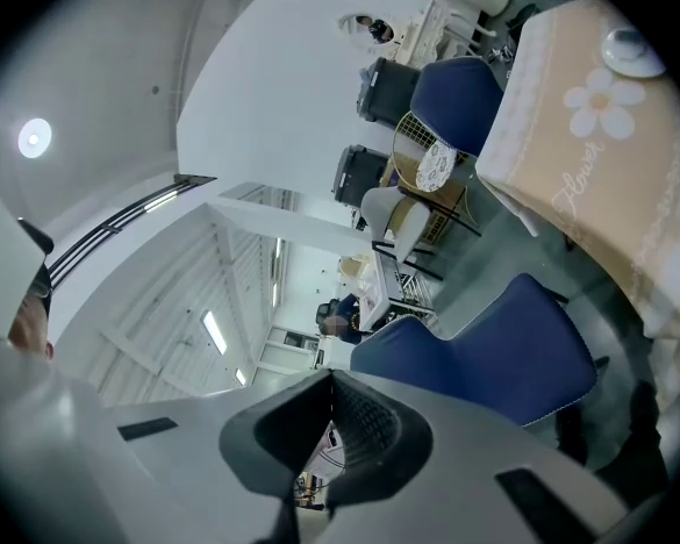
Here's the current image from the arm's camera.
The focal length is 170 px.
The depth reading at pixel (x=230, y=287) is 2.86 metres.
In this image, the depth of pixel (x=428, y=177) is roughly 1.01 metres.
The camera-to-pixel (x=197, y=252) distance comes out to 1.87 metres.
